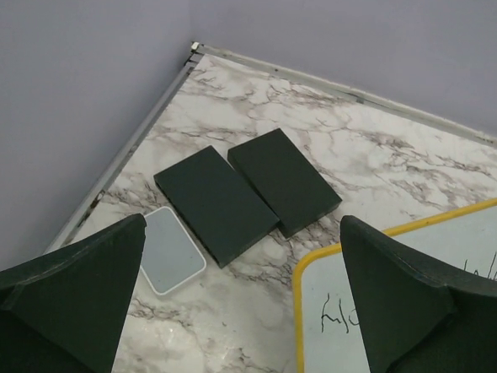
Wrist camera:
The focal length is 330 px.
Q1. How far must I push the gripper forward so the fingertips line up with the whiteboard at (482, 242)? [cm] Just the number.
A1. 7.6

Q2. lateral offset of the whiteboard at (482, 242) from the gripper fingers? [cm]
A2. right 22.5

